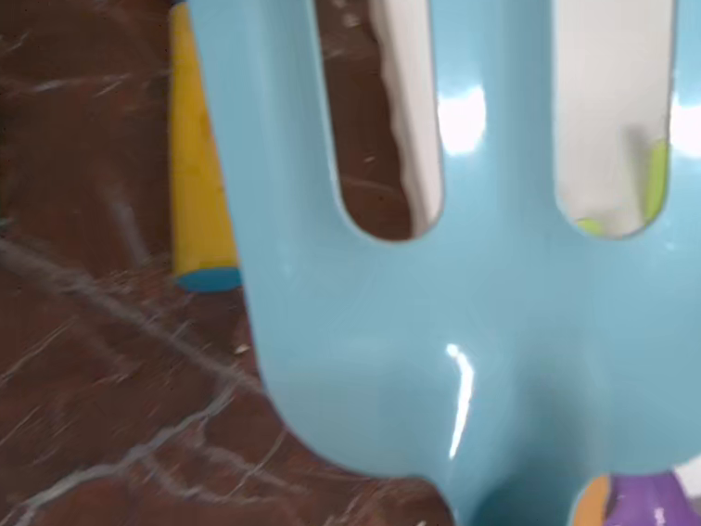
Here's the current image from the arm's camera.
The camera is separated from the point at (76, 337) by 0.24 m.
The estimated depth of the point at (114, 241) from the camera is 0.25 m.
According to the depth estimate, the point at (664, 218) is 0.07 m from the camera.
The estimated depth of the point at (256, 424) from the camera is 0.25 m.
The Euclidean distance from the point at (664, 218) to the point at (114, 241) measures 0.22 m.
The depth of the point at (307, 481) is 0.24 m.
